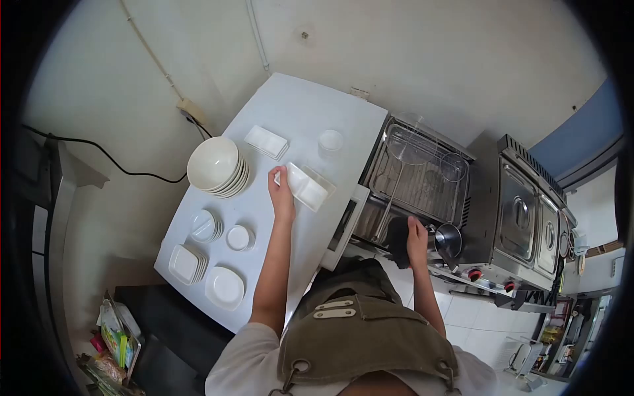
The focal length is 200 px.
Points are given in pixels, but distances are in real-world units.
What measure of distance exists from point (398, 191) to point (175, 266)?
86.0 centimetres

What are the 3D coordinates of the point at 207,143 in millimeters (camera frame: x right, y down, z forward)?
(-292, -135, 450)

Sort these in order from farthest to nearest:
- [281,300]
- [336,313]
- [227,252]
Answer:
1. [227,252]
2. [281,300]
3. [336,313]

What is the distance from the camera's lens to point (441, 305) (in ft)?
3.92

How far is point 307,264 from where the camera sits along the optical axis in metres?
0.55

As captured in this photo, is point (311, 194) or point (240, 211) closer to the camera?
point (311, 194)

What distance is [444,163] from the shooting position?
71.4cm

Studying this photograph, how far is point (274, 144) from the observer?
0.59 meters

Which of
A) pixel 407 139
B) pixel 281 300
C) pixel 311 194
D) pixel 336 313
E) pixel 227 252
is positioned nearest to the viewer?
pixel 336 313

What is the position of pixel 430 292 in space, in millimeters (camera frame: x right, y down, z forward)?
(249, 221, 375)

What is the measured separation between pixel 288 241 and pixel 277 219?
5.5 centimetres

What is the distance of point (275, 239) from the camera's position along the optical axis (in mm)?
428

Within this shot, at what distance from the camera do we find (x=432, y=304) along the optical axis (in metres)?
0.36

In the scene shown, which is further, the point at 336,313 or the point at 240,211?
the point at 240,211

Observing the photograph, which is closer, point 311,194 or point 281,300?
point 281,300

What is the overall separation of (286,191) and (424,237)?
0.34 m

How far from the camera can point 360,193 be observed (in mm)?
628

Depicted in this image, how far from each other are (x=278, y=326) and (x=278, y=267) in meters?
0.14

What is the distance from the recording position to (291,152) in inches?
24.96

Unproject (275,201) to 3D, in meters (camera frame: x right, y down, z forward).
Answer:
(-0.105, 0.011, 0.450)

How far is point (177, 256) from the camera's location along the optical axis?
0.46m

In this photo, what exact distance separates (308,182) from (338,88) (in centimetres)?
53.1

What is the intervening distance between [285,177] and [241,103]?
480mm
